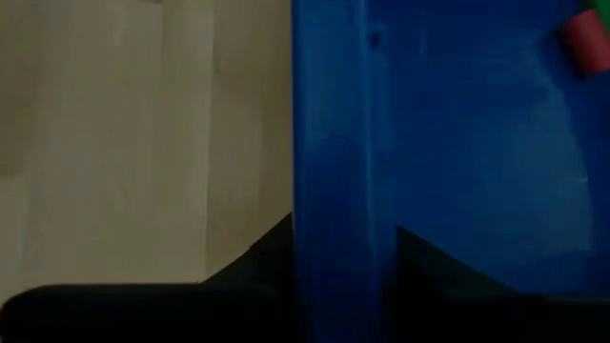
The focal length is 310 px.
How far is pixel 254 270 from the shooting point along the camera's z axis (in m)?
0.07

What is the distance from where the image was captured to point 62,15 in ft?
0.80

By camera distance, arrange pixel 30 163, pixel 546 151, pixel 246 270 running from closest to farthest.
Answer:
pixel 246 270 → pixel 30 163 → pixel 546 151

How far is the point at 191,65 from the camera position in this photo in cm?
25.9

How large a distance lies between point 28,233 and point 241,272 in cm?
24.0

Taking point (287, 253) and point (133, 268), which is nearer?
point (287, 253)

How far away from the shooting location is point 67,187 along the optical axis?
22.6cm

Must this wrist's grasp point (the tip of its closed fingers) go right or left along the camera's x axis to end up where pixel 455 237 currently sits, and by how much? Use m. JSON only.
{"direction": "right", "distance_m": 0.118}

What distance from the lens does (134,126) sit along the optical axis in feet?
0.80

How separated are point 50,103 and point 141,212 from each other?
0.11 meters

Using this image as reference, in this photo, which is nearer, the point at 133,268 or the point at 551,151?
the point at 133,268

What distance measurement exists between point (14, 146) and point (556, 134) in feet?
1.54

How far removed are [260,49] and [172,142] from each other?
0.366ft

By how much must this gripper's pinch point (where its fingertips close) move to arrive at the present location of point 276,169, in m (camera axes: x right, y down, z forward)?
(-0.037, -0.021, 0.150)

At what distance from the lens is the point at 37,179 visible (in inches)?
8.77

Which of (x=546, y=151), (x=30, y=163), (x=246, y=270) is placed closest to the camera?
(x=246, y=270)

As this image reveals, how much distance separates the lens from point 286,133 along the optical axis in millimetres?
265

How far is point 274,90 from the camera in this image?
26.9 cm

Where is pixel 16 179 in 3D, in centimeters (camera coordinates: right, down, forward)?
(-21.0, 0.5, 22.0)

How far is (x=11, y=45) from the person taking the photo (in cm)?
23.3

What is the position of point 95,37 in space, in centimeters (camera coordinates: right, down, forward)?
(-17.1, -10.8, 24.6)

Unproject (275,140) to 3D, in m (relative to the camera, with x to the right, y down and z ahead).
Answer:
(-0.028, -0.027, 0.263)

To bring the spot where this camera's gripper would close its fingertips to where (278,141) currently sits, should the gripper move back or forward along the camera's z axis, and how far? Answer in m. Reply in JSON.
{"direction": "forward", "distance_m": 0.154}

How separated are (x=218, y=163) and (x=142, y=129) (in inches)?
2.55

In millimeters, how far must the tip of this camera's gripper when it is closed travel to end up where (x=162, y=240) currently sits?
177

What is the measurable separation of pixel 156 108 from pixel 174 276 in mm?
133

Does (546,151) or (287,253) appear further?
(546,151)
